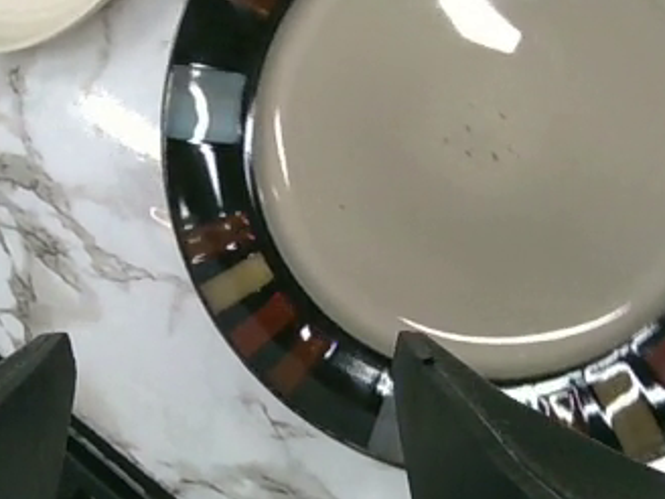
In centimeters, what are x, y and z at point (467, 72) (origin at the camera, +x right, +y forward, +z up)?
(4.4, 26.9, 5.9)

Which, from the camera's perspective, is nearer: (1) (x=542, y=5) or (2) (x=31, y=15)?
(1) (x=542, y=5)

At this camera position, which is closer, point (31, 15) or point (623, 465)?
point (623, 465)

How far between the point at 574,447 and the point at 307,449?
9.64 inches

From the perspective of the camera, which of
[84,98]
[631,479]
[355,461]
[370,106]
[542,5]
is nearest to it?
[631,479]

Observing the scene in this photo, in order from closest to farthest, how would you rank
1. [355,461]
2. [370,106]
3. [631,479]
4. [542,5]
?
[631,479] < [542,5] < [370,106] < [355,461]

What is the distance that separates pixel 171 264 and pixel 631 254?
18.4cm

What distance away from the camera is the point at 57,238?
361 mm

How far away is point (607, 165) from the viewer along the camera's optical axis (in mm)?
255

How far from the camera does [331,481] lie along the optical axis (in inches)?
12.82

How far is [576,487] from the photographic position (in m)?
0.08

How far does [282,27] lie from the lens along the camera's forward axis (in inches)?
11.19

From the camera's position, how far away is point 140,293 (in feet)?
1.14

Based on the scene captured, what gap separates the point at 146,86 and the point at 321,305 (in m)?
0.13

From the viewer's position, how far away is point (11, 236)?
370mm

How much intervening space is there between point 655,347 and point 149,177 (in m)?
0.21

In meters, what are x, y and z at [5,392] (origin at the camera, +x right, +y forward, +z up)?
(-0.047, 0.110, -0.020)

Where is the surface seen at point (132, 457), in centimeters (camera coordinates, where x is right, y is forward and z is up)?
(-9.2, 35.9, -9.5)

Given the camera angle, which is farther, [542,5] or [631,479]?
[542,5]

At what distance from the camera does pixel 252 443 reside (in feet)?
1.10

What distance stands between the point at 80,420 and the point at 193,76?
0.18 m

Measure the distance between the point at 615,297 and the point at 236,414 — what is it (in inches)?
6.38

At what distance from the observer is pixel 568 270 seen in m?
0.26
